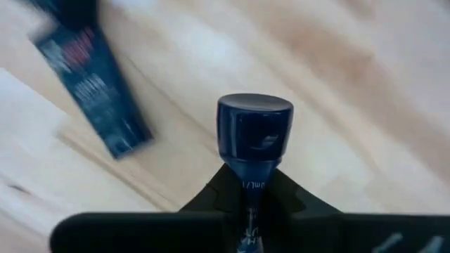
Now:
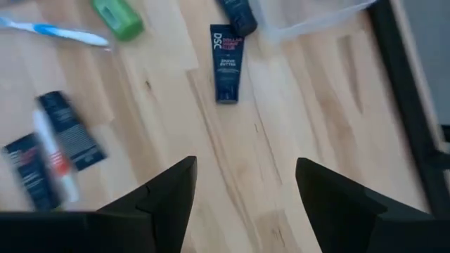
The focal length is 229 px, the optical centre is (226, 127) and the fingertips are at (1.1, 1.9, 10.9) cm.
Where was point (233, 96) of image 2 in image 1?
[138, 136]
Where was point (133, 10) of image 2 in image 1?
out of view
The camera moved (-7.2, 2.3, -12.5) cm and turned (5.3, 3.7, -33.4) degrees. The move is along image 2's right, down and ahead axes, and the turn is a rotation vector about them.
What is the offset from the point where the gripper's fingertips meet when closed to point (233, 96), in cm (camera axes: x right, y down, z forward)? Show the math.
Match in image 1: (138, 136)
Lens distortion: small
Corrected for the turn = (138, 136) rotated by (-5.3, -3.7, 33.4) degrees = (125, 101)
Shift in x = 125 - 233 = -108 px
Pixels from centre = 125 - 226 = -101 px
Depth = (focal length × move right - pixels from centre × move ahead) / shift = (229 × (-7.2) - (-101) × (-12.5)) / (-108) = (-1648.8 - 1262.5) / (-108) = -2911.3 / (-108) = 27.0 cm
Right of the camera = (x - centre x) × depth / focal length = (233 - 226) × 27.0 / 229 = 0.8 cm
Down from the camera = (y - centre y) × depth / focal length = (96 - 127) × 27.0 / 229 = -3.7 cm
Offset = (right, down, depth) - fingertips = (0.8, -3.7, 27.0) - (1.1, 1.9, 10.9) = (-0.3, -5.6, 16.1) cm
Between the fingers? no
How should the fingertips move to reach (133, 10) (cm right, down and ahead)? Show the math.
Match in image 1: out of view, so can't triangulate
Depth by eye ≈ 27.4 cm
Right of the camera = (x - centre x) × depth / focal length = (133 - 226) × 27.4 / 229 = -11.1 cm
Down from the camera = (y - centre y) × depth / focal length = (10 - 127) × 27.4 / 229 = -14.0 cm
Offset = (right, down, depth) - fingertips = (-11.1, -14.0, 27.4) - (1.1, 1.9, 10.9) = (-12.2, -15.9, 16.5) cm
Between the fingers? no
